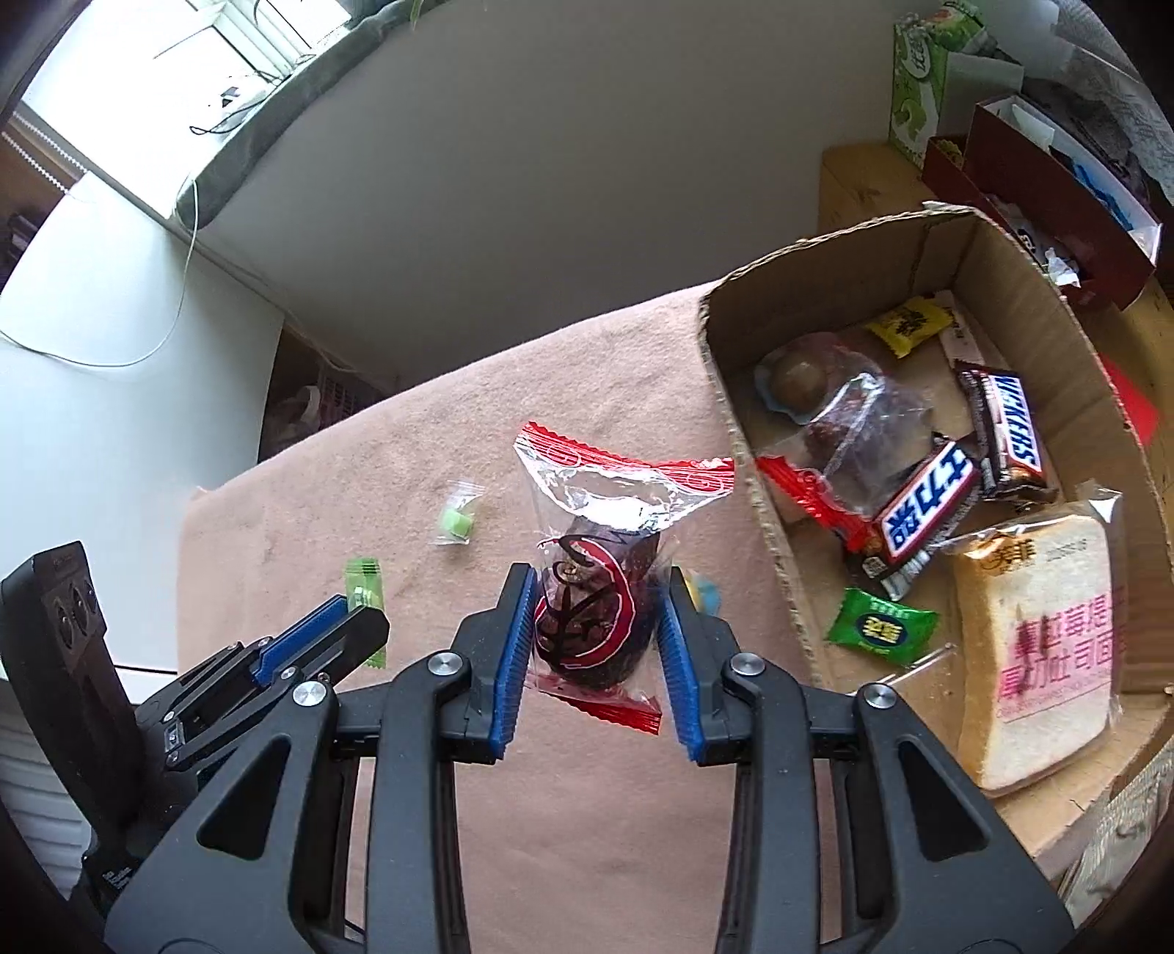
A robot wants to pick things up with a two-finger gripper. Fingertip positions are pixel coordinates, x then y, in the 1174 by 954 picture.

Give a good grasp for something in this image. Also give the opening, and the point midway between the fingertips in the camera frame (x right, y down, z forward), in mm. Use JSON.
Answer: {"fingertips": [[438, 509], [491, 517]], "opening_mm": 36, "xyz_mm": [-69, 27, 240]}

